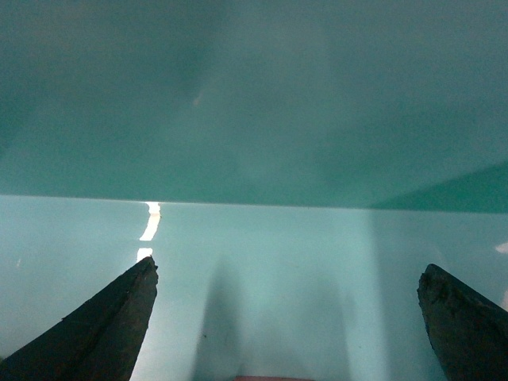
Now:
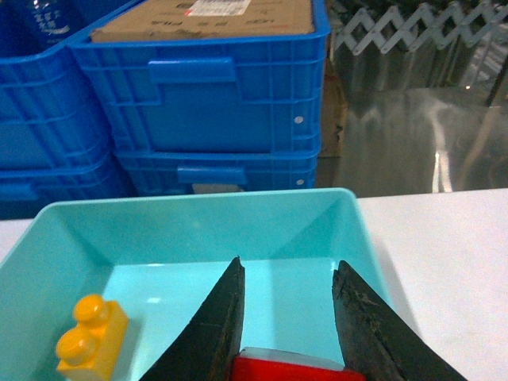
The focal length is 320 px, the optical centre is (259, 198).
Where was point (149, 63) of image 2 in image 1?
out of view
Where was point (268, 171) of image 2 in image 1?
out of view
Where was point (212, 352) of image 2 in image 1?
on the gripper
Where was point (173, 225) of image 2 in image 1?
[67, 104]
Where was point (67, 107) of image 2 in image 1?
out of view
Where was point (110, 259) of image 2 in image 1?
out of view
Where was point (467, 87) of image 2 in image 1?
out of view
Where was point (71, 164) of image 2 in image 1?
out of view
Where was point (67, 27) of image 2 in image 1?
out of view
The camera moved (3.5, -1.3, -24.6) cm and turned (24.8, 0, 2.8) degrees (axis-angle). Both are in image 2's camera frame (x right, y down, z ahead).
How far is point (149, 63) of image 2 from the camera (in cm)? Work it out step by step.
Same point in image 1: out of view, so can't triangulate
Depth by eye ~ 37.7 cm
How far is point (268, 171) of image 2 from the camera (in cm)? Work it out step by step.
Same point in image 1: out of view, so can't triangulate
Depth by eye ~ 47.4 cm
